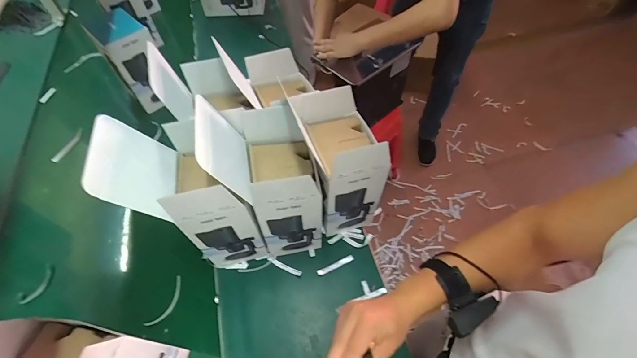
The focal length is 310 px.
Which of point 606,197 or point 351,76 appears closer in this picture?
point 606,197

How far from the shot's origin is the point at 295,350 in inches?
23.33

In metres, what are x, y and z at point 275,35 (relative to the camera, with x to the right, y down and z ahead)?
(-0.168, -0.562, 1.219)

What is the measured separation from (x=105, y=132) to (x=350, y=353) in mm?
454

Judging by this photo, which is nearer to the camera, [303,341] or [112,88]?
[303,341]

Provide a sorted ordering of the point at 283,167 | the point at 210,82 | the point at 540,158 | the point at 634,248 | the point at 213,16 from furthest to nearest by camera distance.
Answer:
the point at 540,158, the point at 213,16, the point at 210,82, the point at 283,167, the point at 634,248

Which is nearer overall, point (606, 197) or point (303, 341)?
point (606, 197)

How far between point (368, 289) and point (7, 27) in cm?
156.8

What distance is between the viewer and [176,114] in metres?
0.52

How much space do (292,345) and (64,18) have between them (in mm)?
1456

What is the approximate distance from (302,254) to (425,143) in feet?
4.19

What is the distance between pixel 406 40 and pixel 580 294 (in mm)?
845

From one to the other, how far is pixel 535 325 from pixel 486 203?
1420 mm

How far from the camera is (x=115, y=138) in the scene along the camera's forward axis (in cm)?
46.4

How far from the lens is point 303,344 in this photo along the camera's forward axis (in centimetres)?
60.1

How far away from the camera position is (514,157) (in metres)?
1.70

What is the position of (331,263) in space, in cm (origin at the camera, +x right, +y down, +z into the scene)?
(2.8, 18.7, 69.1)

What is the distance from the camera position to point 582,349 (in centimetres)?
24.6

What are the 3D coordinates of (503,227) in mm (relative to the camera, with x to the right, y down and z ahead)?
(276, 72, 462)

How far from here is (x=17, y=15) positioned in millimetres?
1170

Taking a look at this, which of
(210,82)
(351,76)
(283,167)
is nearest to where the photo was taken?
(283,167)

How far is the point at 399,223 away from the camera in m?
1.56

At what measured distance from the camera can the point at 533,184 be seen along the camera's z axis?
1664mm
